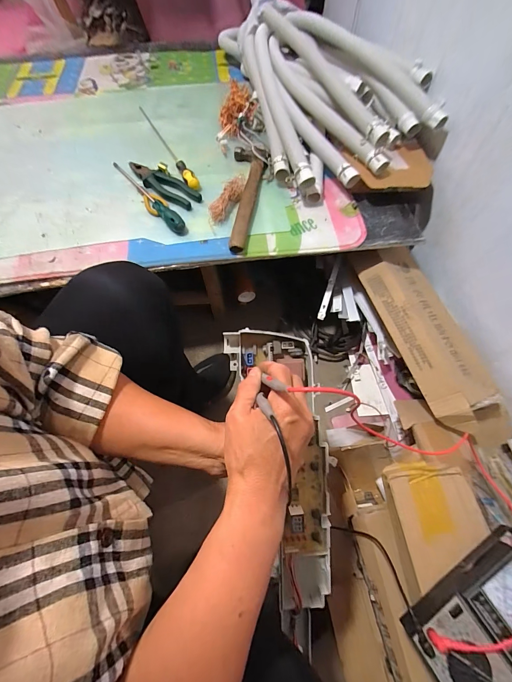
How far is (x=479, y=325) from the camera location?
1.998 feet

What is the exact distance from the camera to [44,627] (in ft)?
0.592

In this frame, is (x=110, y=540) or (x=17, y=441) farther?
(x=110, y=540)

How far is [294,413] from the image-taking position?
26.6cm

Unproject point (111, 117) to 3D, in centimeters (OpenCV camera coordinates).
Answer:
(-37.2, -57.9, 73.1)

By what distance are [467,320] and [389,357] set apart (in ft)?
0.590

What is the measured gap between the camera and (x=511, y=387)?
1.838 ft

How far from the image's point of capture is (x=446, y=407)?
0.535m

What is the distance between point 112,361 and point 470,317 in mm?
695

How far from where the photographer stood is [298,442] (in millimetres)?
267

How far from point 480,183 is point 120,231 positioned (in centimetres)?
69.7

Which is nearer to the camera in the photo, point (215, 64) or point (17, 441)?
point (17, 441)

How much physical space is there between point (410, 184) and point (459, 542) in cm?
63.6

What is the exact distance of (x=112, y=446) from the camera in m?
0.311

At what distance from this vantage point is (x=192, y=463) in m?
0.325

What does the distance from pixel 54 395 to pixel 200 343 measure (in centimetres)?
54.5

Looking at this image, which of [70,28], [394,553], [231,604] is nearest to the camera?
[231,604]

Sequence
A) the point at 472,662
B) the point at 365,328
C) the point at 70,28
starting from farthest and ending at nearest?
1. the point at 70,28
2. the point at 365,328
3. the point at 472,662

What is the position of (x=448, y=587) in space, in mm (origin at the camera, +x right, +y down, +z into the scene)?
(239, 304, 384)

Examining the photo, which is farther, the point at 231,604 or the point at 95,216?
the point at 95,216

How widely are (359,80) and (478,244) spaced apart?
1.460 ft

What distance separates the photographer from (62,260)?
0.551 metres

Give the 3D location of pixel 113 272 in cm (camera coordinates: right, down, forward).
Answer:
(-18.1, -8.8, 37.2)
